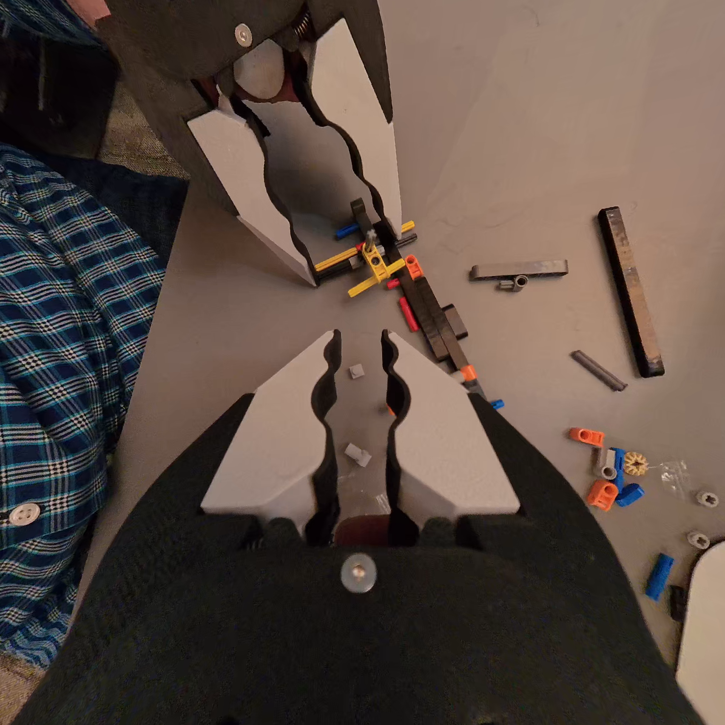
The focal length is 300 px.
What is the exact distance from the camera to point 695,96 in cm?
18.7

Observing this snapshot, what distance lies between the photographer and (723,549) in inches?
6.20

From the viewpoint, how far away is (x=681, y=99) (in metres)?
0.19

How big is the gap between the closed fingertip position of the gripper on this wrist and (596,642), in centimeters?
12.7

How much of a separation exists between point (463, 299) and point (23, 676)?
173.2 centimetres

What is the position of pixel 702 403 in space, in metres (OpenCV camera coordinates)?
(0.189, 0.023, 0.169)

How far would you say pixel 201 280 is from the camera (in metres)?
0.23

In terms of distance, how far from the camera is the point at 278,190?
8.84 inches

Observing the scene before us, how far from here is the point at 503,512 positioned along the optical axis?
63mm

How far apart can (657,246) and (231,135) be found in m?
0.24

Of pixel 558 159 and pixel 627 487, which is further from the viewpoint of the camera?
pixel 558 159

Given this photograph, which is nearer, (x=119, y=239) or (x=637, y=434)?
(x=637, y=434)

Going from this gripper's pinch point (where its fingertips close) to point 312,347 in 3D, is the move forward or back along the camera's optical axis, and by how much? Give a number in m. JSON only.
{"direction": "back", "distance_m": 0.036}

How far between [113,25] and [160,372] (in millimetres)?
181

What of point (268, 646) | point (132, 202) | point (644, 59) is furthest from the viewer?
point (132, 202)

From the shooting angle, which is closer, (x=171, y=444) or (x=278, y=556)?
(x=278, y=556)

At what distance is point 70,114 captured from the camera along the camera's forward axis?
1105 mm

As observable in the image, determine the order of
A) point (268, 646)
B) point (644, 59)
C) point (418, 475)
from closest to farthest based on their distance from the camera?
point (268, 646) < point (418, 475) < point (644, 59)

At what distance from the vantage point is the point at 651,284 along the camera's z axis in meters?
0.18

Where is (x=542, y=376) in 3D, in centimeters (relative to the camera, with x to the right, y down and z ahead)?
(10.9, 0.8, 18.4)

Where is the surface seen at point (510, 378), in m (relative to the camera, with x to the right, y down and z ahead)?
(0.091, 0.010, 0.186)

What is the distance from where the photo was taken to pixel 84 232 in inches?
9.13

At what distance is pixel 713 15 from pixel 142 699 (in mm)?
389

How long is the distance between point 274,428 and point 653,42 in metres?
0.33

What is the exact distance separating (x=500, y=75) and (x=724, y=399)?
245 mm

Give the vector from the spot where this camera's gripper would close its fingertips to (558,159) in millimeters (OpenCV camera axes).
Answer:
(126, -116, 44)

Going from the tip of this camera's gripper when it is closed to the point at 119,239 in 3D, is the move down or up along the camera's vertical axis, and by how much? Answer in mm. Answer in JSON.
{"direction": "up", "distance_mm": 80}
